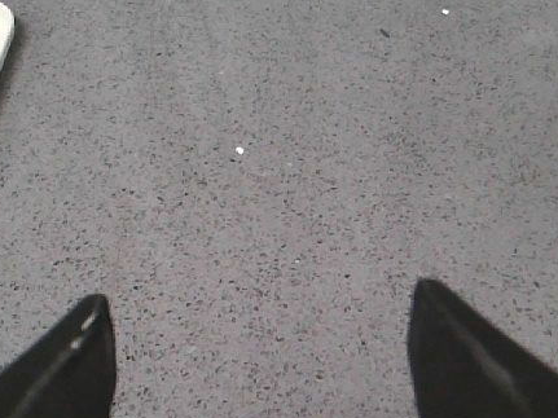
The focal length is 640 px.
1. Please report the distance between the lens and pixel column 271, row 105. Roughly is fine. Answer in a sentence.
The distance from the camera to pixel column 271, row 105 is 41 cm.
2. Estimate the true distance between pixel column 343, row 127 and pixel column 166, row 99. Roughly is fine. Answer in a sentence.
The vector from pixel column 343, row 127 to pixel column 166, row 99 has a length of 12 cm.
3. From where this photo was taken, how far away is pixel column 166, row 99? Roughly is fine. Answer in a sentence.
Measured from the camera, pixel column 166, row 99 is 41 cm away.
4. Camera-to-pixel column 153, row 370 range? Roughly is fine. Tell me briefly.
The camera depth at pixel column 153, row 370 is 30 cm.
5. Of pixel column 197, row 307 and pixel column 299, row 47, which is a longer way from the camera? Answer in a sentence.
Between pixel column 299, row 47 and pixel column 197, row 307, the one that lies farther from the camera is pixel column 299, row 47.
6. Which is the closer of the two, pixel column 192, row 350 or pixel column 343, row 127? Answer in a sentence.
From the camera's viewpoint, the closer of pixel column 192, row 350 and pixel column 343, row 127 is pixel column 192, row 350.
7. Give an estimate of the distance between pixel column 153, row 370 and pixel column 192, row 350. Roughly is fine. Answer in a sentence.
The real-world distance between pixel column 153, row 370 and pixel column 192, row 350 is approximately 2 cm.
